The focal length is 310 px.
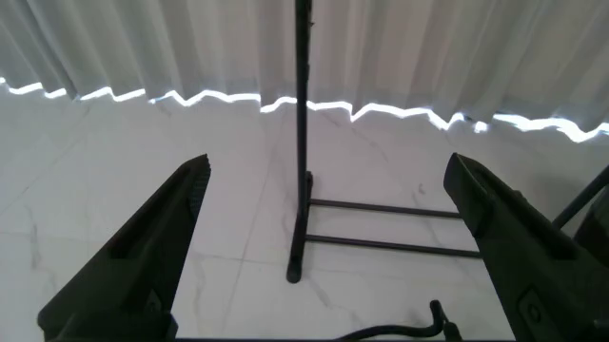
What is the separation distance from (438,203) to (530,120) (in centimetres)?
74.4

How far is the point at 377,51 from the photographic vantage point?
1.290 m

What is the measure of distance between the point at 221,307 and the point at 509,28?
136.3 centimetres

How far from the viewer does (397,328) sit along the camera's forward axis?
0.749 metres

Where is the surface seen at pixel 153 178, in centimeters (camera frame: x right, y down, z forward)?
(-53.3, 2.4, 109.8)

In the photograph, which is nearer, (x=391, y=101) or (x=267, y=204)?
(x=267, y=204)

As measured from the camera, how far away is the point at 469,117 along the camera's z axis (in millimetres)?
1398

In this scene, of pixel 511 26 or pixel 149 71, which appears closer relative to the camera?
pixel 511 26

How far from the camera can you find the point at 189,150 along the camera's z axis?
3.982 ft

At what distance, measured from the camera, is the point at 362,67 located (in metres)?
1.303

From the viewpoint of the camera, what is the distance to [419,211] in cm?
102.3

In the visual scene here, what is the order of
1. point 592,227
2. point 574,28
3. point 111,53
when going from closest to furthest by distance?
point 592,227, point 574,28, point 111,53

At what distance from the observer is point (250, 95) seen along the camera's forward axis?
1.461 meters

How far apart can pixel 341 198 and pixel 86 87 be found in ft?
4.295

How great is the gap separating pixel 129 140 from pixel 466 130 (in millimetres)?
1436

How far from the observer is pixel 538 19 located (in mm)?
1097

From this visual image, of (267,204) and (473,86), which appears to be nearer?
(267,204)

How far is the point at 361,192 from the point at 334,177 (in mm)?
114

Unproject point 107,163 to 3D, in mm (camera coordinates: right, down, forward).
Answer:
(-730, -28, 1142)

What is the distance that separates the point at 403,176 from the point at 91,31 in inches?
55.07

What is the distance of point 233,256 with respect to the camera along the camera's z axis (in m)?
0.895

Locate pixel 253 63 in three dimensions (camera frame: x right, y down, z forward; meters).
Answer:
(-0.218, -0.474, 1.351)

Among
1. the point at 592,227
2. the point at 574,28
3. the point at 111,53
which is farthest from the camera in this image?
the point at 111,53
